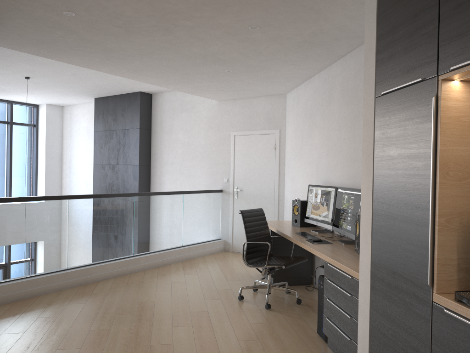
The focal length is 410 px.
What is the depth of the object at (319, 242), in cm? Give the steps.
Opposite edges: (306, 240), (332, 243)
Physical span ≈ 26.1 cm
Apparent span = √((332 − 306)² + (243 − 240)²) = 26 px
Depth = focal length × physical span / apparent span = 410 × 26.1 / 26 = 411.6 cm
